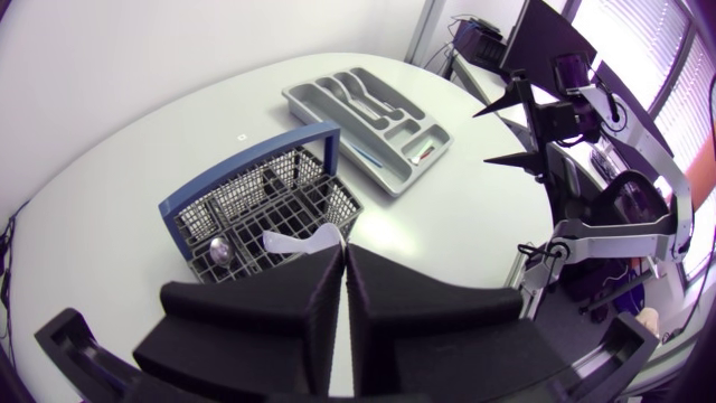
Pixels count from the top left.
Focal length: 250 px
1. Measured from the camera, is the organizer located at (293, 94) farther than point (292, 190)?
yep
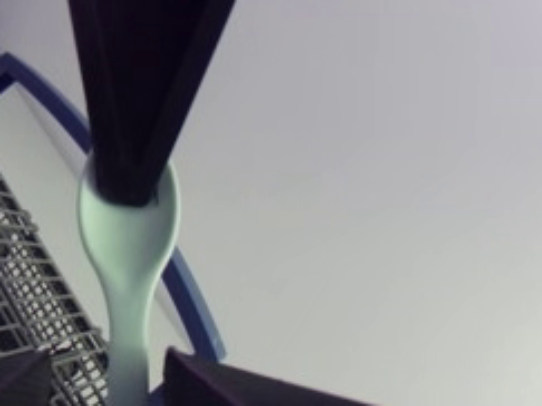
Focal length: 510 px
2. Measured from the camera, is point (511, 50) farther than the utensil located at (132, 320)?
yep
